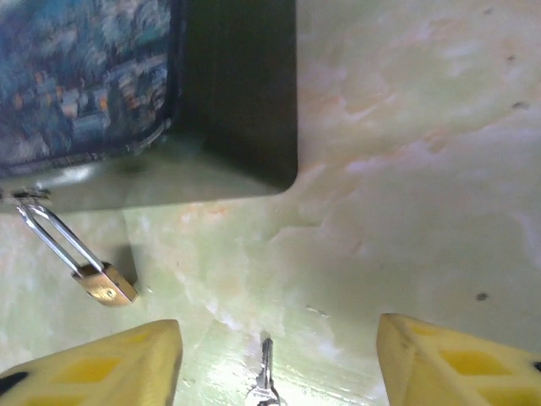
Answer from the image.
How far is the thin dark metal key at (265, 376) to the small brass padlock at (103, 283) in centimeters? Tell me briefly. Close to 10.1 centimetres.
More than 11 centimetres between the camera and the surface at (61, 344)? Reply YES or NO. YES
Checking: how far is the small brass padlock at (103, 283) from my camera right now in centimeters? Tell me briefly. I'd say 18.0 centimetres.
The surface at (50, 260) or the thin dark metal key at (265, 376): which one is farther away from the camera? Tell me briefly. The surface at (50, 260), I'd say.
